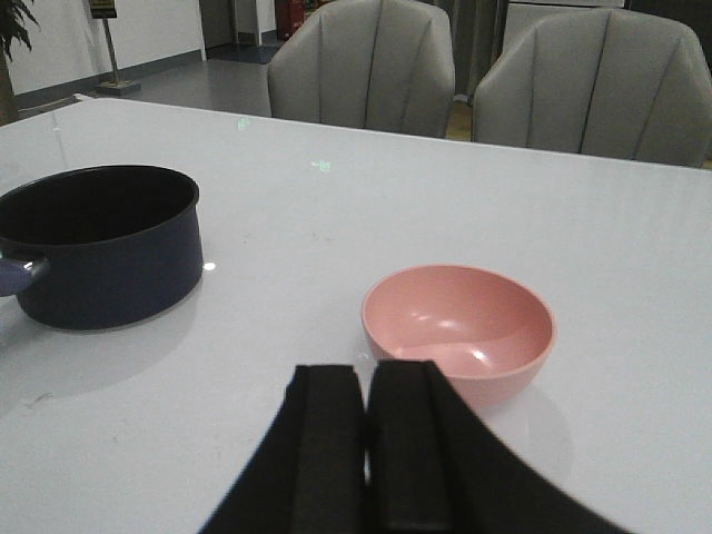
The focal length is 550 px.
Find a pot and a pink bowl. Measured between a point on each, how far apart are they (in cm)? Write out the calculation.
Pot: pixel (95, 277), depth ~ 43.0 cm
Pink bowl: pixel (468, 319), depth ~ 44.2 cm
Difference in the image plane ~ 29.7 cm
Depth difference = 44.2 - 43.0 = 1.2 cm
Total distance = sqrt(difference in the image plane**2 + depth difference**2) = sqrt(29.7**2 + 1.2**2) = 29.7 cm
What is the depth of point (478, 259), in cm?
57.2
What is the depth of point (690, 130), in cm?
107.5
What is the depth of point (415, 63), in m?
1.33
